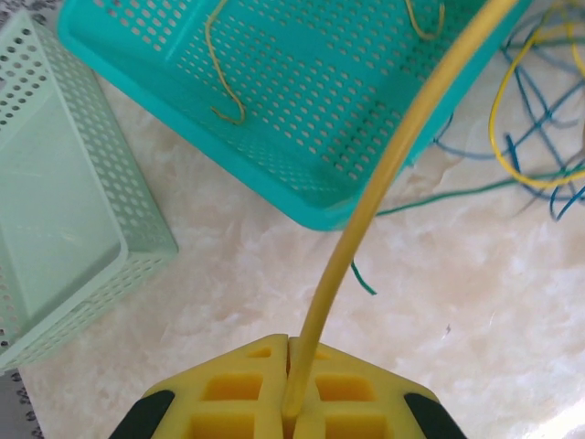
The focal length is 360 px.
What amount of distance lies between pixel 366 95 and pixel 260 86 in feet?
0.357

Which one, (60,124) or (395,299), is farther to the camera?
(60,124)

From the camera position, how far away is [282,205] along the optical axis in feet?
0.727

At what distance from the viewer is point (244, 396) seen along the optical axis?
0.073 m

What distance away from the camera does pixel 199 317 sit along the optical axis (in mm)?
356

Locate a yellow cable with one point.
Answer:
[366,219]

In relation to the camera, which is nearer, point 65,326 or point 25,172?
point 65,326

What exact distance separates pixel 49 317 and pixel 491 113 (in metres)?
0.411

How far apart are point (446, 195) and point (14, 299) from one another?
509mm

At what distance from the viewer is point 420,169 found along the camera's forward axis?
29.4 centimetres

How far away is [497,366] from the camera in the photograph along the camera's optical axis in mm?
256

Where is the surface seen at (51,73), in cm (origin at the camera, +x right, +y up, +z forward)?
(-23.6, 15.0, 35.7)

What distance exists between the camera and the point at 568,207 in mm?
252

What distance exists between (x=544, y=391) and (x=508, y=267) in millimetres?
86

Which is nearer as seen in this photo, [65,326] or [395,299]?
[395,299]

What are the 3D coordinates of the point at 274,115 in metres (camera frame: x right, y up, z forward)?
(-0.011, 0.103, 0.348)

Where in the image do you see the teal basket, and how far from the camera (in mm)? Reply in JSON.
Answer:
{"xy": [301, 136], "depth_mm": 334}

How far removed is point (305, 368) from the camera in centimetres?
6.1

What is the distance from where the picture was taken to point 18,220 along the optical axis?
1.573 feet
